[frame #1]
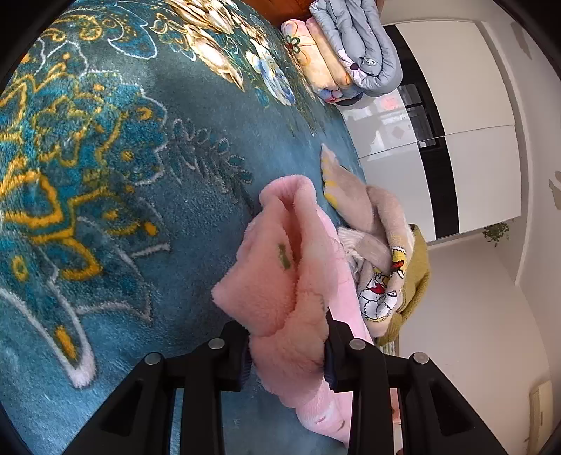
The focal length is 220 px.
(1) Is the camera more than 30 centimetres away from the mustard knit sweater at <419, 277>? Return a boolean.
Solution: true
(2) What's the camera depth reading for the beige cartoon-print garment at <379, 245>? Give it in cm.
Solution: The beige cartoon-print garment at <379, 245> appears at a camera distance of 40.6 centimetres.
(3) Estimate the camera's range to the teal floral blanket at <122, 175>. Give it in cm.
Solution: In camera coordinates, the teal floral blanket at <122, 175> has a depth of 8.0 centimetres.
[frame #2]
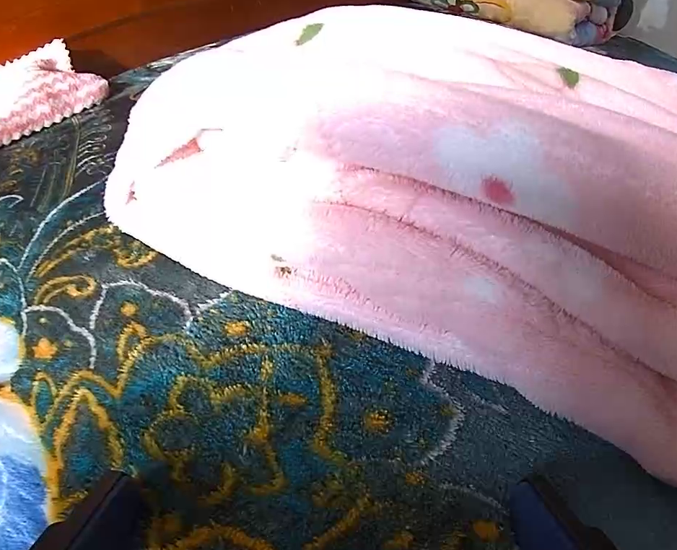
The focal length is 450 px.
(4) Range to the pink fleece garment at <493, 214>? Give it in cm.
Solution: The camera sees the pink fleece garment at <493, 214> at a depth of 11.2 centimetres.
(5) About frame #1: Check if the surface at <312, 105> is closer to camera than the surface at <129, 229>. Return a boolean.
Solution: false
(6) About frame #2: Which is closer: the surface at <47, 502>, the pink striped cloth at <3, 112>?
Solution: Of the pink striped cloth at <3, 112> and the surface at <47, 502>, the one nearer the lens is the surface at <47, 502>.
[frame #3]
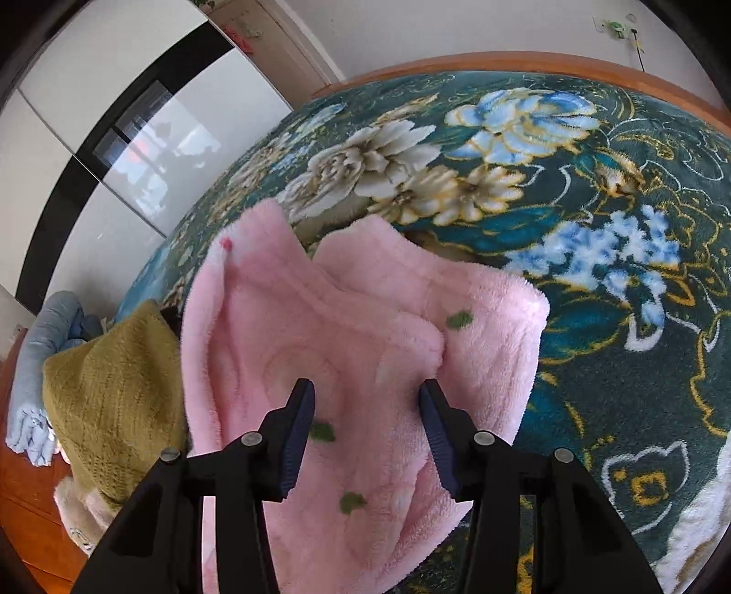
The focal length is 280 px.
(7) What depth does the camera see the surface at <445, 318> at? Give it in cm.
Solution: As far as I can tell, the surface at <445, 318> is 13.2 centimetres from the camera.
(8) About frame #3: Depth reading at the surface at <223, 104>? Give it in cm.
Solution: The camera is separated from the surface at <223, 104> by 103.4 centimetres.
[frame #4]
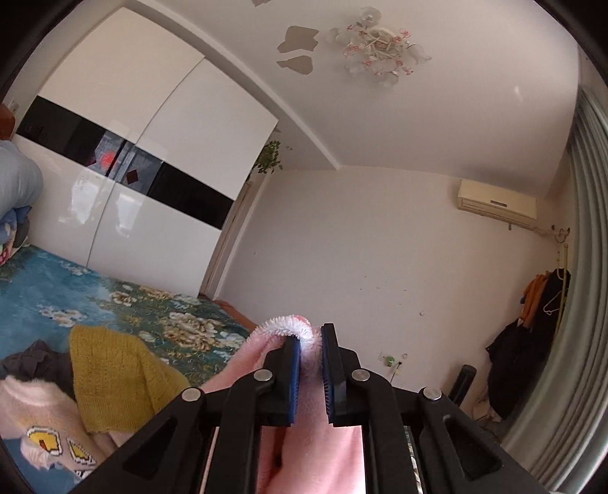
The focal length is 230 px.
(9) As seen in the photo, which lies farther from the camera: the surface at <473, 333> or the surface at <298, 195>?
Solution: Looking at the surface at <473, 333> and the surface at <298, 195>, the one further back is the surface at <298, 195>.
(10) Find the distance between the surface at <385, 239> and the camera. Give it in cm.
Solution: The surface at <385, 239> sits 230.8 centimetres from the camera.
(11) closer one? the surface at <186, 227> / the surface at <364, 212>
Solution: In the depth comparison of the surface at <186, 227> and the surface at <364, 212>, the closer one is the surface at <186, 227>.
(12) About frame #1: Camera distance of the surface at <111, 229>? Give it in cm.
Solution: The range from the camera to the surface at <111, 229> is 7.3 centimetres.
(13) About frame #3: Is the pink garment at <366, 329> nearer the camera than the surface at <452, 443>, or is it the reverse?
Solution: Out of the pink garment at <366, 329> and the surface at <452, 443>, closest to the camera is the surface at <452, 443>.
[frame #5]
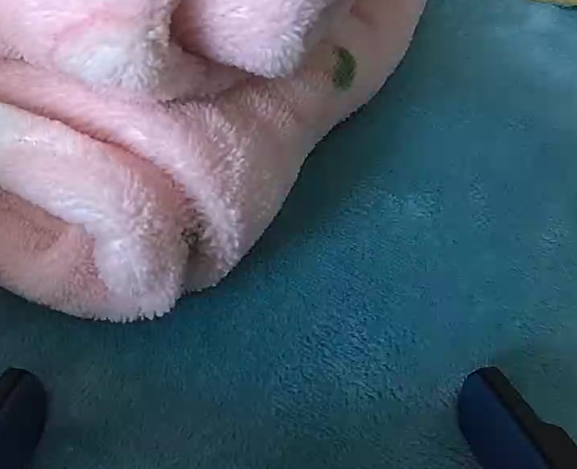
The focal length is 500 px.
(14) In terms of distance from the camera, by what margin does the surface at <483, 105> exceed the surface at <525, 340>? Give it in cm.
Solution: How much farther the surface at <483, 105> is than the surface at <525, 340> from the camera: 6.0 centimetres.
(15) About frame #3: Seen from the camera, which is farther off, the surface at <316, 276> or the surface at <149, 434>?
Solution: In terms of distance to the camera, between the surface at <316, 276> and the surface at <149, 434> the larger belongs to the surface at <149, 434>.
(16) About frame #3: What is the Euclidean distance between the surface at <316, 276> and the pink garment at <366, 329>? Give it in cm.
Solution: The vector from the surface at <316, 276> to the pink garment at <366, 329> has a length of 4.5 centimetres.
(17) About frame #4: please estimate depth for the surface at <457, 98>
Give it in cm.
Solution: The camera is separated from the surface at <457, 98> by 108.8 centimetres.
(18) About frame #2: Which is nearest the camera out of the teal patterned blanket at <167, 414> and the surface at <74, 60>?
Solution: In the depth comparison of the teal patterned blanket at <167, 414> and the surface at <74, 60>, the closer one is the teal patterned blanket at <167, 414>.
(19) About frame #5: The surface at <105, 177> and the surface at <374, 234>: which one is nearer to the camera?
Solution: Looking at the surface at <105, 177> and the surface at <374, 234>, what sits nearer the lens is the surface at <105, 177>.
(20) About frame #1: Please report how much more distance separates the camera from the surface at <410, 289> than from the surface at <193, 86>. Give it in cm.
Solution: The distance from the camera to the surface at <410, 289> exceeds that to the surface at <193, 86> by 38.5 centimetres.
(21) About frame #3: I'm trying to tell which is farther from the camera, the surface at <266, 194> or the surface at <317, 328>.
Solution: Seen from the camera, of the surface at <266, 194> and the surface at <317, 328> the further one is the surface at <266, 194>.
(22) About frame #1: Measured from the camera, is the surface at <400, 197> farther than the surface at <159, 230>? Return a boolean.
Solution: true
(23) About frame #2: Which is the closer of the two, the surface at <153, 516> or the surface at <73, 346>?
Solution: From the camera's viewpoint, the closer of the surface at <153, 516> and the surface at <73, 346> is the surface at <153, 516>.
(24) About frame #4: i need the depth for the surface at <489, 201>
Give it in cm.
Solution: Seen from the camera, the surface at <489, 201> lies at a depth of 166.7 centimetres.
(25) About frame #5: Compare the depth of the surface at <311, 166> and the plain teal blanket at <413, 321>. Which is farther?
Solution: Measured from the camera, the farther of the surface at <311, 166> and the plain teal blanket at <413, 321> is the surface at <311, 166>.
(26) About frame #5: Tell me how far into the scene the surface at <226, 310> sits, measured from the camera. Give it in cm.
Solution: Relative to the camera, the surface at <226, 310> sits at a depth of 11.4 centimetres.
